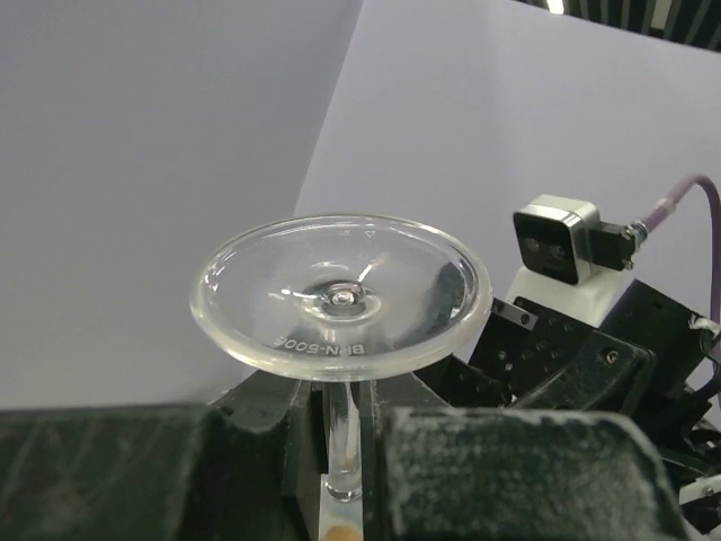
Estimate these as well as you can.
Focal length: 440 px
Question: What is the depth value of the spot at <300, 53>? Measure in centimeters.
Answer: 74.3

Question: Out of the spot at <426, 127> and the spot at <30, 55>, which is closer in?
Answer: spot at <30, 55>

Question: Which is farther out, the spot at <190, 177> or the spot at <693, 322>?
Answer: spot at <190, 177>

Question: In terms of distance to the camera, which is greater: the spot at <419, 348> or the spot at <192, 379>?
Answer: spot at <192, 379>

